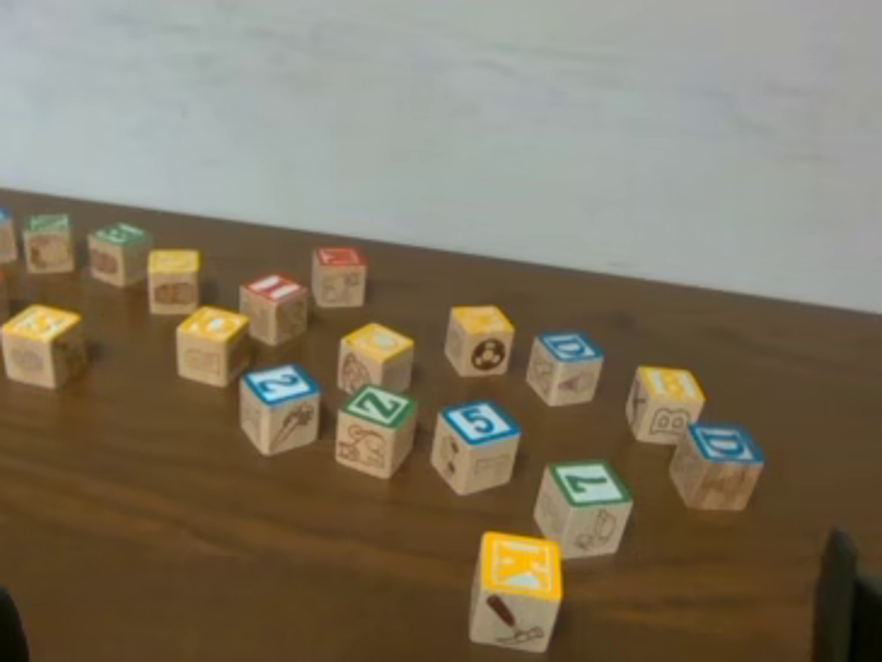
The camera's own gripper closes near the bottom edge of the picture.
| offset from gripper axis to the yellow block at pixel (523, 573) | Right 4 cm; down 12 cm. |
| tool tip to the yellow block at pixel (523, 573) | 20 cm. |
